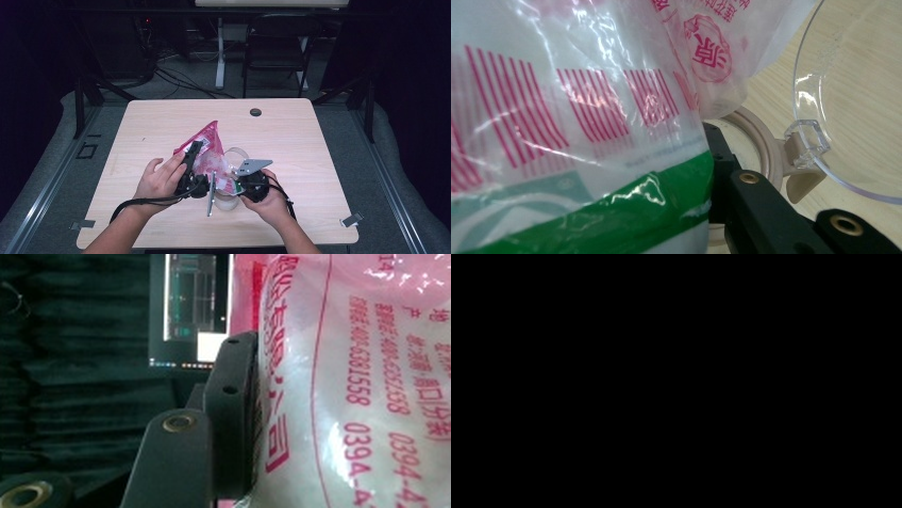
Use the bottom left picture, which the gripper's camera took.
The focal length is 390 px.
- Estimate how far from the lens pixel (61, 364) is. Answer in cm.
- I'd say 248 cm.
- Distance of pixel (59, 278) from camera < 600 cm?
- yes
- How far would I have to move to get from pixel (93, 340) to pixel (180, 270) in a straight line? Answer in cm.
- Looks like 85 cm.
- Identify the one closer to the camera: pixel (55, 358) or pixel (180, 270).
- Closer: pixel (180, 270)
- From where this photo was taken, how far away is pixel (75, 366)? Answer in cm.
- Approximately 247 cm.
- From this vantage point, how far off is pixel (93, 340)? Answer in cm.
- I'd estimate 243 cm.
- Give me the depth of pixel (57, 379). Answer in cm.
- The camera is 249 cm from pixel (57, 379).
